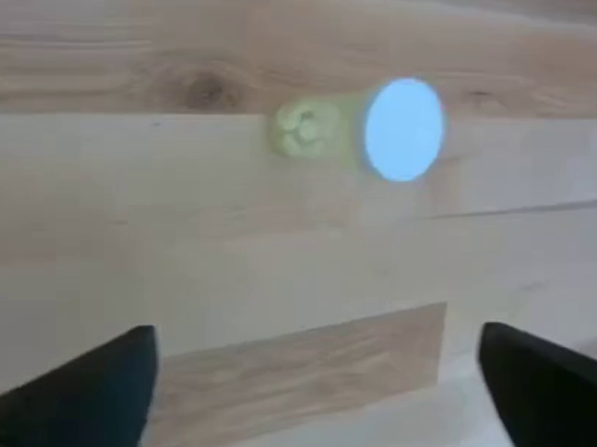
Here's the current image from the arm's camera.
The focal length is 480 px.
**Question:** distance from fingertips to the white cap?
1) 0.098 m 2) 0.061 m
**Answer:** 2

